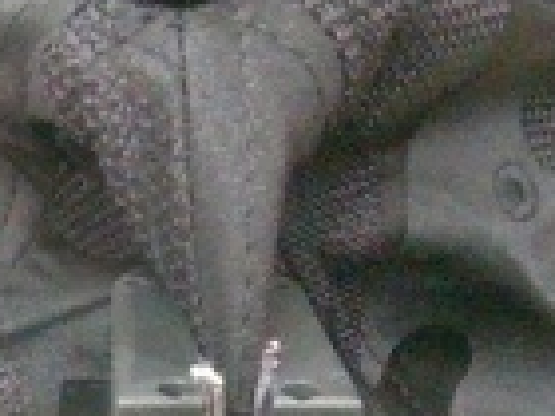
The range from the camera to the spot at pixel (212, 279) is 9 centimetres.
Measured from the camera, the spot at pixel (132, 299) is 10 centimetres away.
The spot at pixel (13, 307) lies at roughly 11 centimetres from the camera.
In this image, the depth of the spot at pixel (116, 267) is roughly 11 centimetres.
